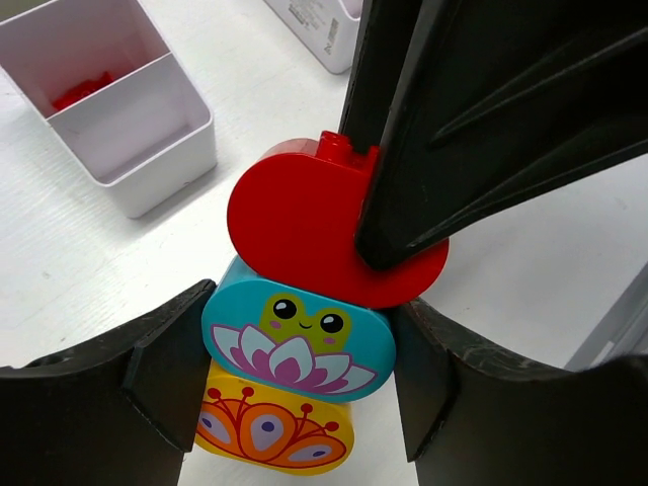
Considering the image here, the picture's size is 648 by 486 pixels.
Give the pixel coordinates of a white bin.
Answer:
(151,153)

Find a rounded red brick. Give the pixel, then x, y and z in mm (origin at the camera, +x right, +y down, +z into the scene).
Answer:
[304,228], at (-3, -5, 110)

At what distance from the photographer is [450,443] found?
78 mm

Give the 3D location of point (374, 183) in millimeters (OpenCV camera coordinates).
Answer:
(14, -15, 98)

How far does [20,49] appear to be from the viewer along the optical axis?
0.247 metres

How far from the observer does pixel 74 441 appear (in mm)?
63

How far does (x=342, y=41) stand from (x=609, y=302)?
355 millimetres

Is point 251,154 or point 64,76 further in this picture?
point 251,154

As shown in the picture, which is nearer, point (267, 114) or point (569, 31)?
point (569, 31)

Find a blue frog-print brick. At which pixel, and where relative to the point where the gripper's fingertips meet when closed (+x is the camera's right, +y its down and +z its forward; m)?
[299, 339], offset (0.000, 0.012, -0.025)

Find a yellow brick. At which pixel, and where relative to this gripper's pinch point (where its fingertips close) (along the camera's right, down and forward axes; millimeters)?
(273,429), offset (-10, 48, -9)

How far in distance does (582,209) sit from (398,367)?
1.246 feet

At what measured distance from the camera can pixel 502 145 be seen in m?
0.087

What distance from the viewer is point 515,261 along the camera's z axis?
376mm

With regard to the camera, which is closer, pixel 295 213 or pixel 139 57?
pixel 295 213

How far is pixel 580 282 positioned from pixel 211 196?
1.176 feet

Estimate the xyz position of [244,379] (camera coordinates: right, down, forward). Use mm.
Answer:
(-24, 44, 133)

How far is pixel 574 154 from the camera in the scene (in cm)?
8.7

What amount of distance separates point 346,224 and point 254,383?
64 millimetres

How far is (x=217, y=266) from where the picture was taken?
12.89 inches

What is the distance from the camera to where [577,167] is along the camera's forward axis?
8.9 centimetres
